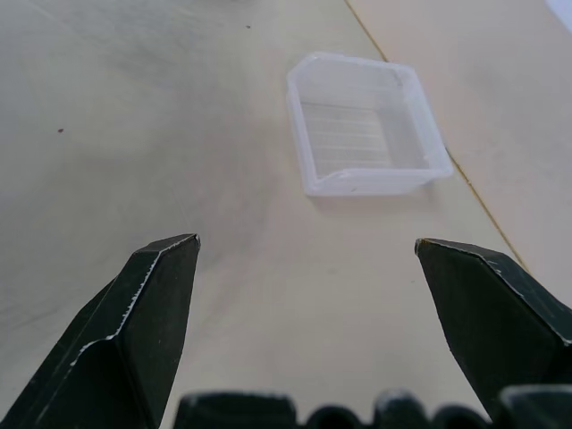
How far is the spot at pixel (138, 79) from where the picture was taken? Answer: Approx. 23.2cm.
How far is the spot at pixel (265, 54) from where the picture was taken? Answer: Approx. 28.4cm.
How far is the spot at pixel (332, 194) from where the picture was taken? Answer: Approx. 24.2cm.
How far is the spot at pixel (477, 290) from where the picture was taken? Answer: Approx. 7.4cm.
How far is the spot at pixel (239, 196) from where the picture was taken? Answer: Approx. 22.2cm.
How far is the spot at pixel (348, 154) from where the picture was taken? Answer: Approx. 26.5cm.
